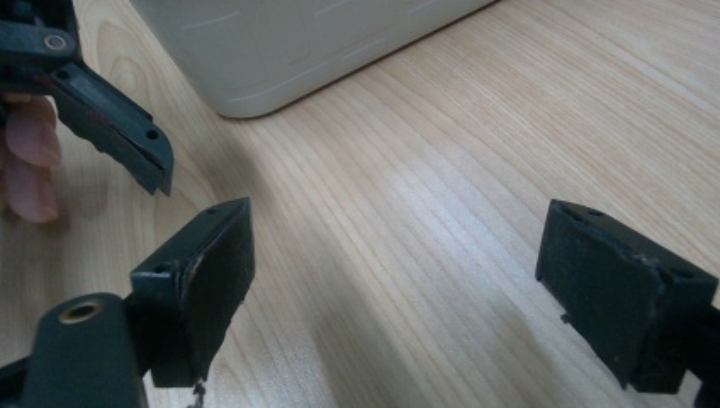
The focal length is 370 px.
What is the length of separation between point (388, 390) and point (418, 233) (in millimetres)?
53

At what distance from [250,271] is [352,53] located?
4.89 inches

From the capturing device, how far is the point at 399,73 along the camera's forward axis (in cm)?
18.5

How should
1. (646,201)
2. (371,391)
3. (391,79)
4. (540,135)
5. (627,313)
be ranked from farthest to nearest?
(391,79)
(540,135)
(646,201)
(371,391)
(627,313)

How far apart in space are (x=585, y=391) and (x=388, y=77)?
15.0cm

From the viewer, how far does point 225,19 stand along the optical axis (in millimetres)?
134

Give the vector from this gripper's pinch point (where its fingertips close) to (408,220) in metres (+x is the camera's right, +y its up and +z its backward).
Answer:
(0.010, 0.000, -0.026)

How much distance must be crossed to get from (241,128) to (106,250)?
79 millimetres

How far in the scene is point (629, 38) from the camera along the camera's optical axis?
17.5 cm

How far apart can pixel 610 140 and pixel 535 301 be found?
0.077 m

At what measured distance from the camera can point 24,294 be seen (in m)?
0.144

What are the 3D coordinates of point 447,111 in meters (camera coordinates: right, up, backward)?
(0.040, 0.041, -0.166)

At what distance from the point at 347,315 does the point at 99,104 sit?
9.7 centimetres

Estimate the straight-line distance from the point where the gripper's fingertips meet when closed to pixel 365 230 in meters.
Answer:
0.027

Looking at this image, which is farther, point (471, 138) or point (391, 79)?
point (391, 79)

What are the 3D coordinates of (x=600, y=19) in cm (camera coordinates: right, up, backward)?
(12.3, 9.4, -18.6)

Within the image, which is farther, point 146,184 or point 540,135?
point 540,135

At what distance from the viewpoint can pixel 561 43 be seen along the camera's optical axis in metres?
0.180

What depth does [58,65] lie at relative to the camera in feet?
0.341

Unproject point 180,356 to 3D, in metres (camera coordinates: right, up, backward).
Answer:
(-0.032, -0.027, -0.065)

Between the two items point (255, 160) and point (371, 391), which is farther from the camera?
point (255, 160)

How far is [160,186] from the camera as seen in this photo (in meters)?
0.117

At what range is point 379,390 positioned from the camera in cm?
10.9

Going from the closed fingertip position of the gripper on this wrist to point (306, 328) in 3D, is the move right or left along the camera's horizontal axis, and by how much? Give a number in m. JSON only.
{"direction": "left", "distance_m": 0.026}

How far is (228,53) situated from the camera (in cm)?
14.6

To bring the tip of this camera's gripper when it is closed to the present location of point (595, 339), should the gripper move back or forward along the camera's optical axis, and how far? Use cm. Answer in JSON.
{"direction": "back", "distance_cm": 3.7}

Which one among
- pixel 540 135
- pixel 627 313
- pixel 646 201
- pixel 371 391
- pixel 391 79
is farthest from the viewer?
pixel 391 79
